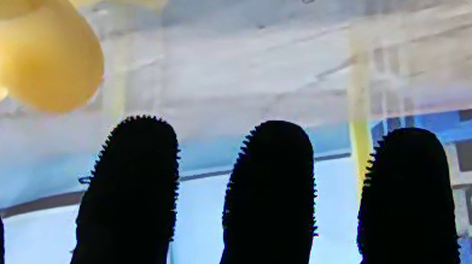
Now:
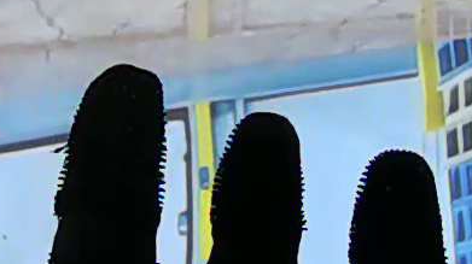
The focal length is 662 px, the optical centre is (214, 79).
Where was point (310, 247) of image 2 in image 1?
out of view
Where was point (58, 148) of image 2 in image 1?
out of view
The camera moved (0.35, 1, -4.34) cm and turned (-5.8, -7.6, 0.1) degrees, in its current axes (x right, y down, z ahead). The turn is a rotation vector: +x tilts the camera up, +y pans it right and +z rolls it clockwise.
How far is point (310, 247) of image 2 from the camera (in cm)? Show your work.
Same point in image 1: out of view, so can't triangulate
Estimated depth: about 51.8 cm
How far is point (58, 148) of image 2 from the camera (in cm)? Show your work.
Same point in image 1: out of view, so can't triangulate
Estimated depth: about 75.8 cm
